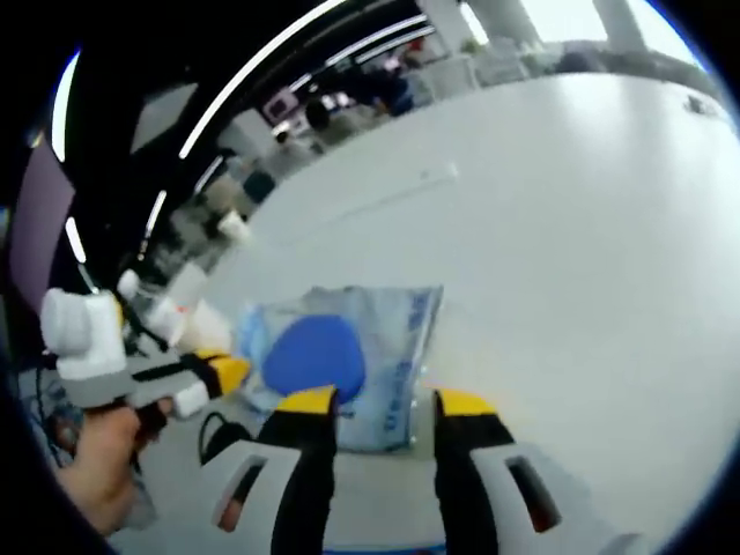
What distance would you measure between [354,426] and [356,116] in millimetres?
2395

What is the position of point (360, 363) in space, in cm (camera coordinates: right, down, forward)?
(-1.3, 5.2, 15.0)

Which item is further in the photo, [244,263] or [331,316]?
[244,263]

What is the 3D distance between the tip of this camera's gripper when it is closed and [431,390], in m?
0.019

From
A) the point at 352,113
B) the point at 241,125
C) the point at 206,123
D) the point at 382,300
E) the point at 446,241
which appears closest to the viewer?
the point at 382,300

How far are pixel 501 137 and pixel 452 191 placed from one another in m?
0.150

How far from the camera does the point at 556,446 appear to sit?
0.073 meters

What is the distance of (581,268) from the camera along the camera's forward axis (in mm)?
119

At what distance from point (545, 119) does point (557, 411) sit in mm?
404

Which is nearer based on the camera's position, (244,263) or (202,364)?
(202,364)

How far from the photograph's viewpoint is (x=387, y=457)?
11.2 cm

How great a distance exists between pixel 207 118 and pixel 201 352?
4.942 m

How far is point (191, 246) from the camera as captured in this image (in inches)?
147.10

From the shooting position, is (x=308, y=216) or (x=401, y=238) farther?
(x=308, y=216)

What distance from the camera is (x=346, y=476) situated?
0.112 meters

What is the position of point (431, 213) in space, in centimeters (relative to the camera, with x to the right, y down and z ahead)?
(5.1, -6.9, 23.8)

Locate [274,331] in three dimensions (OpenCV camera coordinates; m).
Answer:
(-0.104, 0.048, 0.221)

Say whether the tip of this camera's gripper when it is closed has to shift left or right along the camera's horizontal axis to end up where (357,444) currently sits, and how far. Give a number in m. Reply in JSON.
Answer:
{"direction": "left", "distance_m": 0.024}

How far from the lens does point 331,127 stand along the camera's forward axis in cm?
187.8

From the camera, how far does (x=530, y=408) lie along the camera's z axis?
0.305 feet

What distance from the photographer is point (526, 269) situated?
14.3 centimetres

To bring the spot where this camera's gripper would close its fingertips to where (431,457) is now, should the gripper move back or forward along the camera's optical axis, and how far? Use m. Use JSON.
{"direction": "back", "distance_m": 0.026}

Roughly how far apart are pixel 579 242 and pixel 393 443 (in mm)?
174

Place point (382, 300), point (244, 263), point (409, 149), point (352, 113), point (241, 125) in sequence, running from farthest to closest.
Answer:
point (241, 125), point (352, 113), point (244, 263), point (409, 149), point (382, 300)

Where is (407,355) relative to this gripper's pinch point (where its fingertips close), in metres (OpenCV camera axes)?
(0.004, -0.014, 0.006)

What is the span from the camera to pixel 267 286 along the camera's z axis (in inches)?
12.95

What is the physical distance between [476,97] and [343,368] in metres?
0.720
